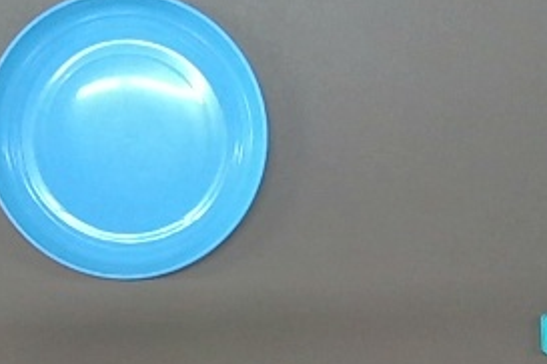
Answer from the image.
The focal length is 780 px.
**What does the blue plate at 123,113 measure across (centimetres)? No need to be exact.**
approximately 20 cm

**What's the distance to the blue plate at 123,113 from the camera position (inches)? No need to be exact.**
approximately 22 in

